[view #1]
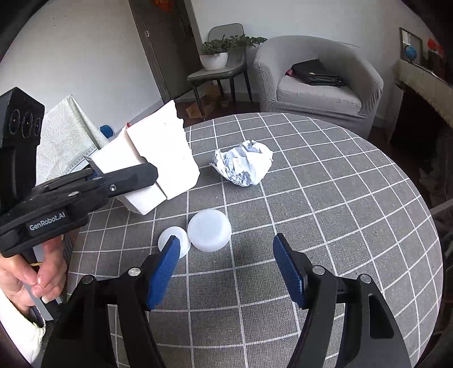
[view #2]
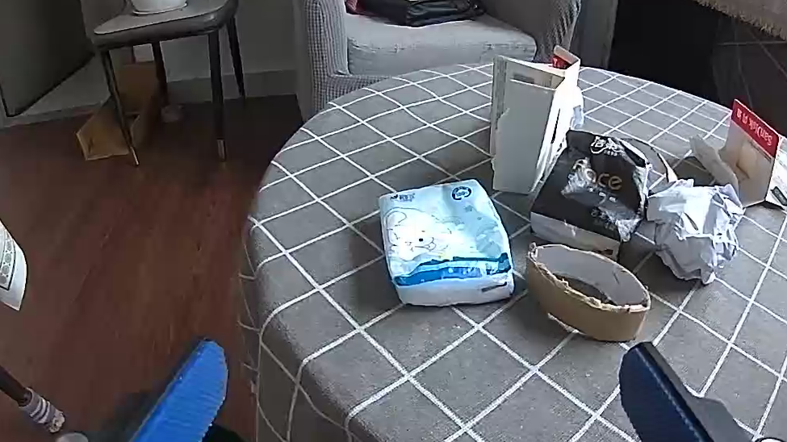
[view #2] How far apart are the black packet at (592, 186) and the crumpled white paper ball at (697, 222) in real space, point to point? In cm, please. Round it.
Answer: My estimate is 6 centimeters.
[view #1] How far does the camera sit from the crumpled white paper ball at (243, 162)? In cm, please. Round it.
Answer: Maybe 16 centimeters.
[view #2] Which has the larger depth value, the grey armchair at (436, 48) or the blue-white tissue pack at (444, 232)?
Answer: That's the grey armchair.
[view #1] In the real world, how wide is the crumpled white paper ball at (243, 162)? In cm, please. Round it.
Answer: Maybe 6 centimeters.
